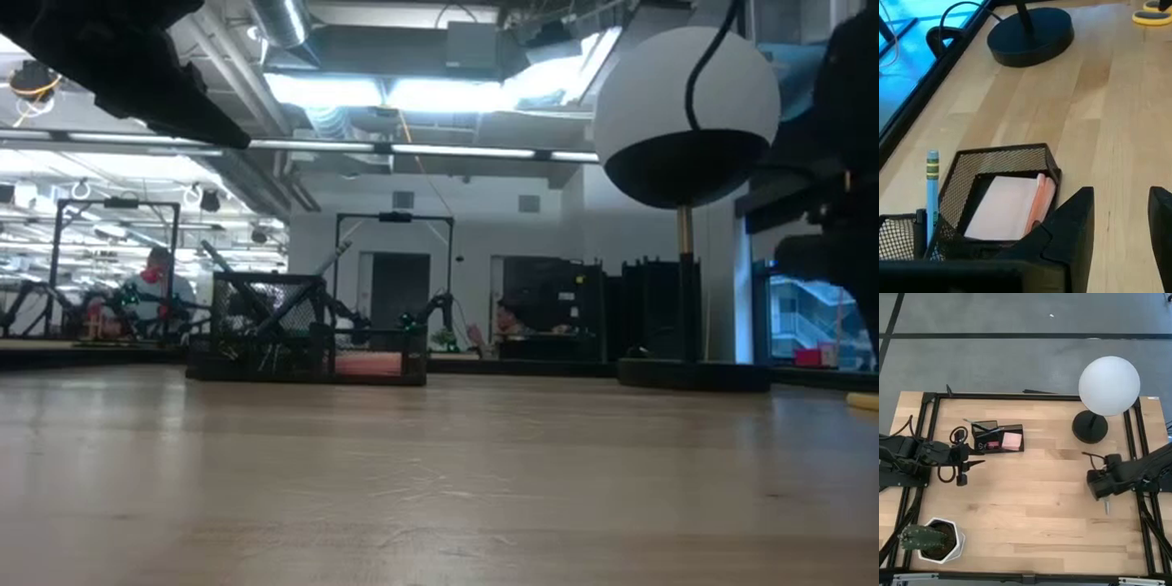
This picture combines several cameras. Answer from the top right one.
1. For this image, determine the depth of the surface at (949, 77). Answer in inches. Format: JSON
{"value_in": 22.3}
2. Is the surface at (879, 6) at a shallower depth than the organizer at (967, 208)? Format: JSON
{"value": false}
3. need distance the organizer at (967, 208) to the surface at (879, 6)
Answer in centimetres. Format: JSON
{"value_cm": 364.5}
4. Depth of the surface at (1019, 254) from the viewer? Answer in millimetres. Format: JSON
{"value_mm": 64}
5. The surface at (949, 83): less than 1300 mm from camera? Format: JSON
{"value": true}
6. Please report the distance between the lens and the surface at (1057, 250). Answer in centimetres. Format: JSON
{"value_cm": 6.4}
